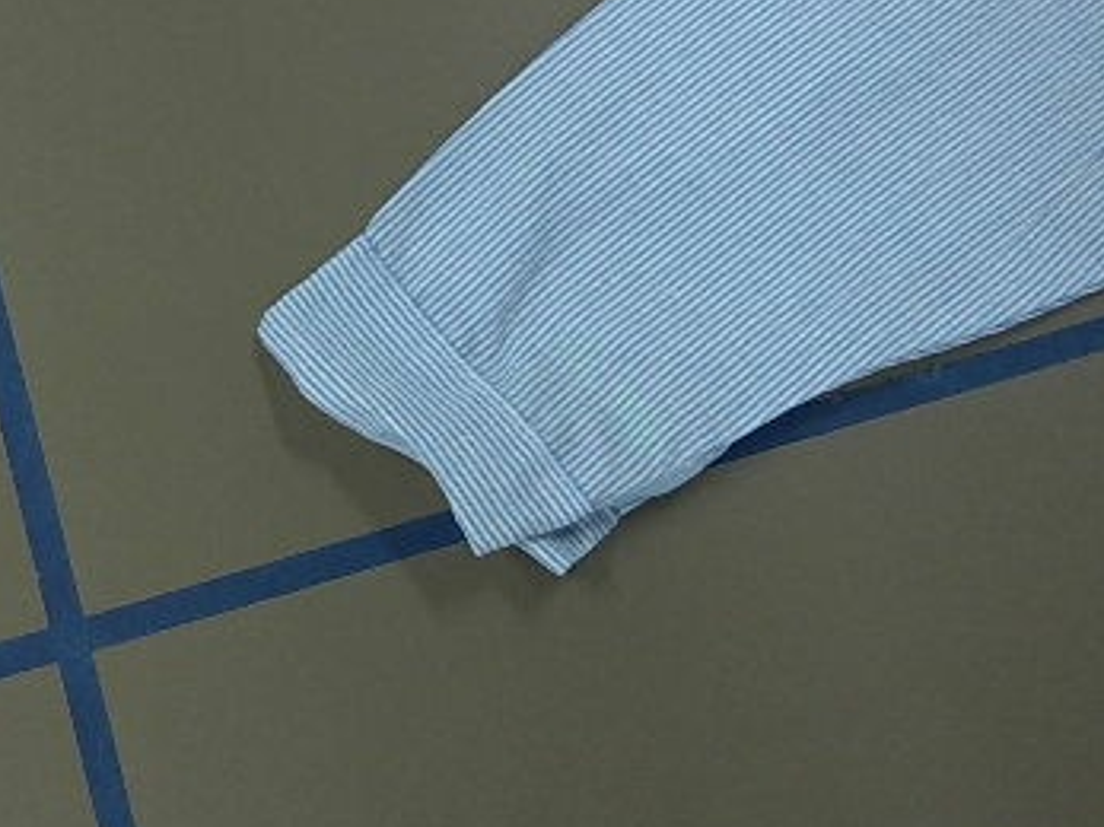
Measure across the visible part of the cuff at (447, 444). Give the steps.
True span: about 10.1 cm
Edges: (303, 280), (530, 538)
Apparent span = sqrt((530 - 303)^2 + (538 - 280)^2) = 344 px
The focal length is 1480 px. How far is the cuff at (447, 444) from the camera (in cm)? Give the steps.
Depth = focal length * true span / apparent span = 1480 * 10.1 / 344 = 43.5 cm
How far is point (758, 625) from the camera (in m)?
0.437
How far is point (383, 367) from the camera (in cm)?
43.5
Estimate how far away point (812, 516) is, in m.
0.443
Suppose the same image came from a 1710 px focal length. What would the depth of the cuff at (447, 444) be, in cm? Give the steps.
Depth = focal length * true span / apparent span = 1710 * 10.1 / 344 = 50.2 cm
